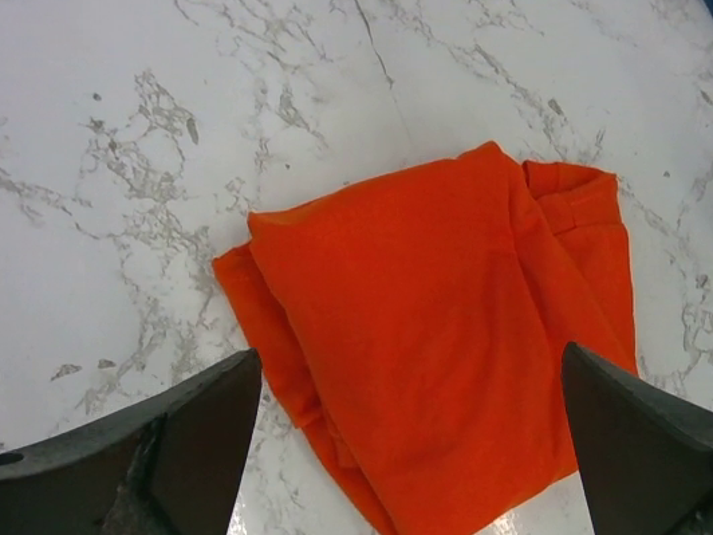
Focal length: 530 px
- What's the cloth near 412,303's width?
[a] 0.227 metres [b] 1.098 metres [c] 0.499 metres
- [a] 0.227 metres
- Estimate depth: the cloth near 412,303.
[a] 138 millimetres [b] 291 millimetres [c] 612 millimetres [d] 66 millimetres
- [b] 291 millimetres
